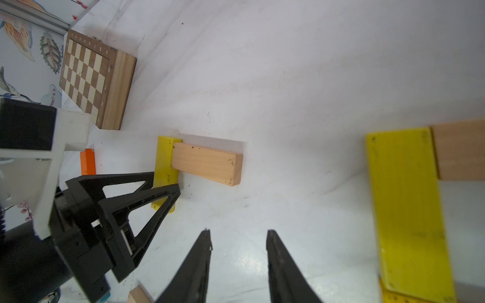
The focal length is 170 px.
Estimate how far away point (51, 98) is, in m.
0.492
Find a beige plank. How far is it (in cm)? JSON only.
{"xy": [218, 165], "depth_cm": 16.6}
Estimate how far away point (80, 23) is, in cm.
40.4
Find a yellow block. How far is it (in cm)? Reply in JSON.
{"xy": [410, 228], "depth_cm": 9.7}
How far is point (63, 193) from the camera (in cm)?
15.7
